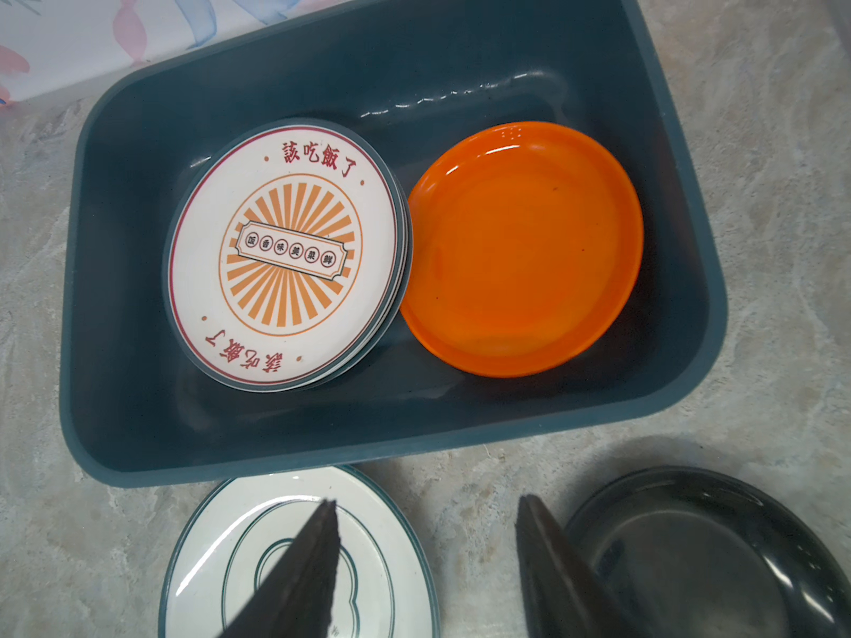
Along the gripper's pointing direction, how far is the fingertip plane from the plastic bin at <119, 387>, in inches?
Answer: 5.0 inches.
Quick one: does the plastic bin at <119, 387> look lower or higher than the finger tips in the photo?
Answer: Higher.
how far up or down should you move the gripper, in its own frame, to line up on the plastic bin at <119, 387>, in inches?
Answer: 2.1 inches down.
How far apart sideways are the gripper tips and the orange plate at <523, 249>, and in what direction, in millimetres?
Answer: 61 millimetres to the right.
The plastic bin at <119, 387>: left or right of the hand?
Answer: Left.
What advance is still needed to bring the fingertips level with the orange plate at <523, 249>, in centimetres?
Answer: 16.4 centimetres.
